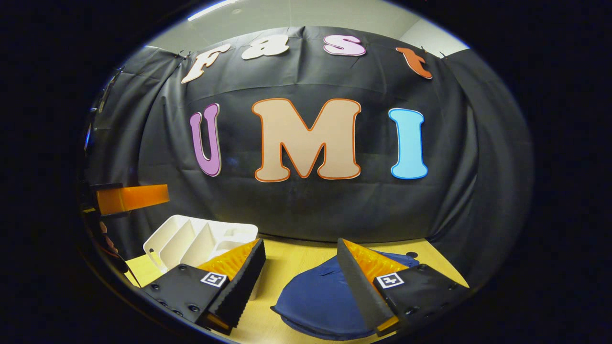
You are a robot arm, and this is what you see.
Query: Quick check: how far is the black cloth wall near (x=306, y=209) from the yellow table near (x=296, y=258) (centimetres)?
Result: In the real scene, the black cloth wall near (x=306, y=209) and the yellow table near (x=296, y=258) are separated by 22 centimetres, point to point.
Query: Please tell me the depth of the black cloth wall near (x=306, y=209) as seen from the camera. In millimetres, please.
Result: Measured from the camera, the black cloth wall near (x=306, y=209) is 567 millimetres away.
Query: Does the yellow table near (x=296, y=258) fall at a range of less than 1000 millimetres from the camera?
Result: yes
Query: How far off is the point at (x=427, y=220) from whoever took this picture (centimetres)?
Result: The estimated depth of the point at (x=427, y=220) from the camera is 53 centimetres.
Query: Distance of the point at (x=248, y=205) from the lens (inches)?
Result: The camera sees the point at (x=248, y=205) at a depth of 23 inches.
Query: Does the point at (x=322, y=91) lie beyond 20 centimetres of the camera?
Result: yes
